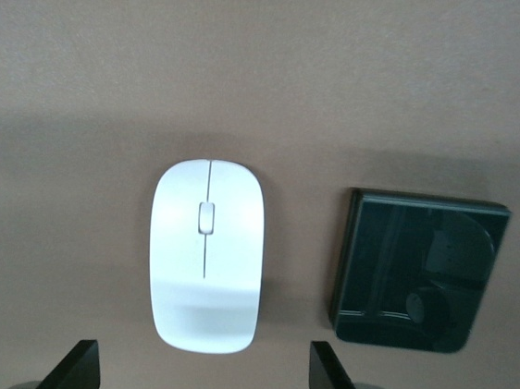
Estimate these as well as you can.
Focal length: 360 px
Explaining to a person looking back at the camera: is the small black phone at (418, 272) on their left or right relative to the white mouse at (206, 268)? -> Left
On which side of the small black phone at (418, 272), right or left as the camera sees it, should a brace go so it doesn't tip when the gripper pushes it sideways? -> Right
